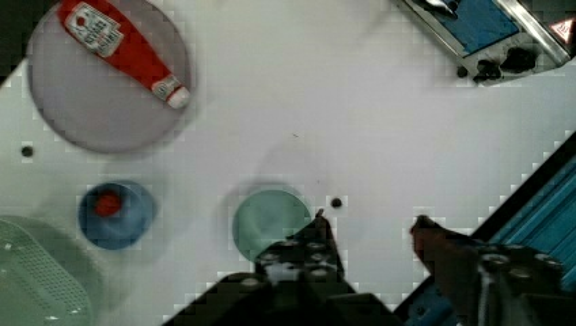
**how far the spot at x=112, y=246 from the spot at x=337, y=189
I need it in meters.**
0.25 m

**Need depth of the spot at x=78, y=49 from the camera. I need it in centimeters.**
44 cm

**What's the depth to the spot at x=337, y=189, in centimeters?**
47 cm

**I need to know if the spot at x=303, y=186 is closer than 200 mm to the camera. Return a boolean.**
False

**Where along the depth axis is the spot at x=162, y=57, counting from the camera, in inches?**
17 in

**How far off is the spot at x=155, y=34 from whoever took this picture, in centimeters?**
44 cm

